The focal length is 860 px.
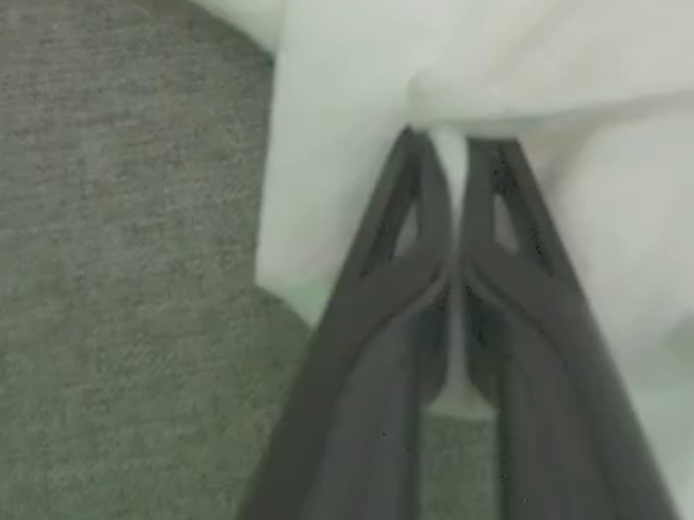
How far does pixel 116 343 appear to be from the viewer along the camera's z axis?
0.398 ft

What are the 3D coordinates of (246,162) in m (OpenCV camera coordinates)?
(-0.014, -0.014, 0.125)

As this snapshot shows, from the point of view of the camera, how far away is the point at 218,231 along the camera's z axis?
124 mm

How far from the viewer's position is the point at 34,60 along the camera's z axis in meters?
0.129

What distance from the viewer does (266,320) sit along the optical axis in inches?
4.80

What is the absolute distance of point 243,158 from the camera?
4.94 inches

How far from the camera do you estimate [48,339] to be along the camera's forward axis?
121 millimetres

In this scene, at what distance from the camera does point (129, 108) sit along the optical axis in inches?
5.01

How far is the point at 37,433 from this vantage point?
0.119 metres

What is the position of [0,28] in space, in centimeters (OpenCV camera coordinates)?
(-5.2, -3.5, 13.0)

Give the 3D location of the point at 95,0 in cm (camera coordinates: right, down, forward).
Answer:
(-3.9, -3.9, 13.1)

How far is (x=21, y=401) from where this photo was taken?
4.73 inches
